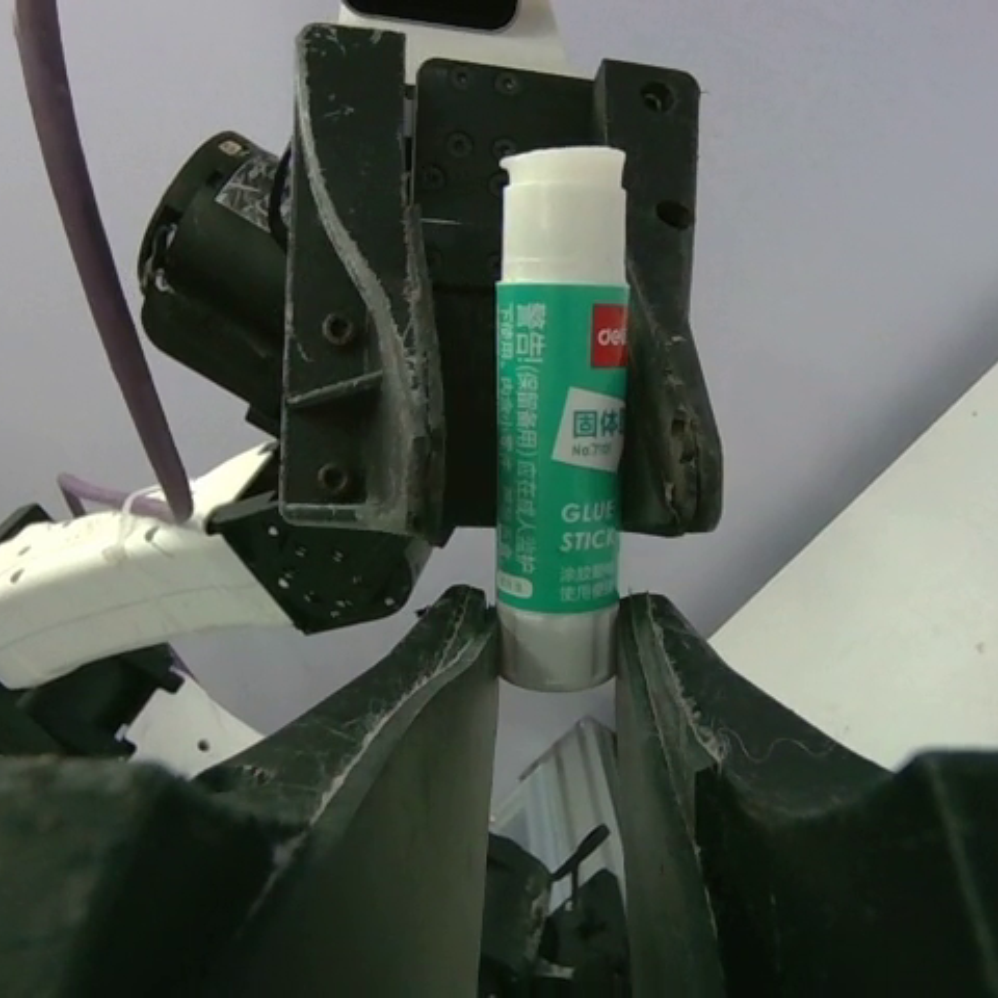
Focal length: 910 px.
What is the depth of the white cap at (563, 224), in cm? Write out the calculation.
Actual span ≈ 1.7 cm
Opposite edges: (563, 148), (563, 281)
Span in the image = 281 − 148 = 133 px
Depth = focal length × actual span / span in the image = 910 × 1.7 / 133 = 11.6 cm
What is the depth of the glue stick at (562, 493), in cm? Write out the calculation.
Actual span ≈ 7.6 cm
Opposite edges: (562, 148), (562, 691)
Span in the image = 691 − 148 = 543 px
Depth = focal length × actual span / span in the image = 910 × 7.6 / 543 = 12.7 cm
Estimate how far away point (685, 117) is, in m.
0.189
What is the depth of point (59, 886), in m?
0.031
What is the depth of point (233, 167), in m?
0.259
